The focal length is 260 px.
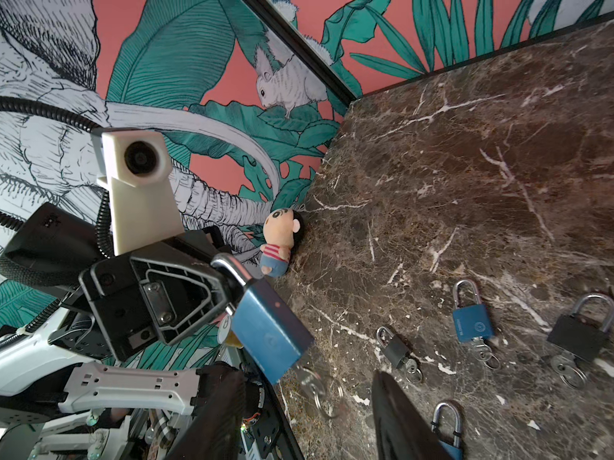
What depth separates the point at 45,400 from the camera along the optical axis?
366 millimetres

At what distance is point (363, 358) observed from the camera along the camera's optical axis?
402 mm

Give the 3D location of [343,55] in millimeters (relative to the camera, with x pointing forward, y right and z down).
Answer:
(698, 97, -431)

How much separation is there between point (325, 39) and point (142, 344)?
0.752 metres

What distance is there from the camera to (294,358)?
11.6 centimetres

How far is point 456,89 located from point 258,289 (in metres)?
0.541

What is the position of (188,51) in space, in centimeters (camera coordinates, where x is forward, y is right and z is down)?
(63.1, -28.5, -40.0)

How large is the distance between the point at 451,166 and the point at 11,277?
0.533m

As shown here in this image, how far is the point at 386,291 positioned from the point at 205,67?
25.74 inches

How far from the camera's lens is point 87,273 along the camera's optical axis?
16.2cm

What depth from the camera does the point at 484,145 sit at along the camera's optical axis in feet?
1.299

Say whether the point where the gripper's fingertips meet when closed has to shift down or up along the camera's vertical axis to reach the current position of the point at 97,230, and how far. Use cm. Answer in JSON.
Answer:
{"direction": "up", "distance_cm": 5.3}

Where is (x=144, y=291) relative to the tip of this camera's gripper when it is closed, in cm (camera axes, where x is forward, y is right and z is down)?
(7.6, -10.6, -1.5)

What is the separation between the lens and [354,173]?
631 mm

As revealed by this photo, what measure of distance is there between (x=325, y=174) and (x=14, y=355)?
2.162 feet

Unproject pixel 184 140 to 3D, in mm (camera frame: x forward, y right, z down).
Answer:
(662, -313, -212)

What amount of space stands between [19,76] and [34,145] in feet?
0.389

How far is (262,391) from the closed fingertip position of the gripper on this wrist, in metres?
0.528

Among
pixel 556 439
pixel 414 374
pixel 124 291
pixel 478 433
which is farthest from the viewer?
pixel 414 374

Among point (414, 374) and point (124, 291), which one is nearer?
point (124, 291)

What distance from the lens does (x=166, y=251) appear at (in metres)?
0.167

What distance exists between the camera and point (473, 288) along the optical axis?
31.6cm

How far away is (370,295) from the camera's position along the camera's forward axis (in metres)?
0.444

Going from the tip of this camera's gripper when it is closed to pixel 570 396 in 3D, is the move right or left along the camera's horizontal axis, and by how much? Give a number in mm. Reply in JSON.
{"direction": "right", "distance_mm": 238}

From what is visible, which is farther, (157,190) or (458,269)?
(458,269)

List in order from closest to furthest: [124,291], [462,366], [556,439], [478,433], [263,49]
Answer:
[124,291] → [556,439] → [478,433] → [462,366] → [263,49]

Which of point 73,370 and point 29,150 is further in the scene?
point 29,150
